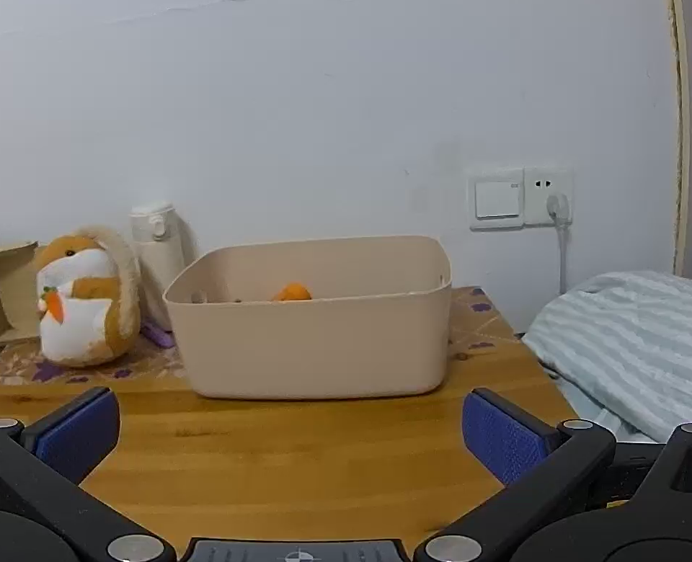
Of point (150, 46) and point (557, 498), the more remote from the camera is point (150, 46).
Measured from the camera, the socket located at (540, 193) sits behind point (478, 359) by 0.171m.
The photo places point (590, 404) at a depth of 0.552m.
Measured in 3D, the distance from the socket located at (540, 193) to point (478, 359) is 0.313m.
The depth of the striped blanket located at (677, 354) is 0.497m.
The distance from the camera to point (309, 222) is 0.770m.
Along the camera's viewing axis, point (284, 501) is 0.405m out.
